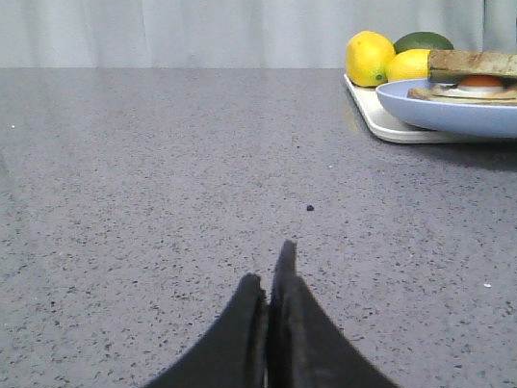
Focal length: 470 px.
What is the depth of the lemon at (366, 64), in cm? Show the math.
Real size ≈ 6.9 cm
Opposite edges: (360, 85), (376, 33)
Size in pixels = √((376 - 360)² + (85 - 33)²) = 54 px
Distance from the camera = focal length · real size / size in pixels = 470 · 6.9 / 54 = 60.1 cm
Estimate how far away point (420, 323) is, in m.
0.237
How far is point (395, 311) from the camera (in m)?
0.245
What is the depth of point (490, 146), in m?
0.447
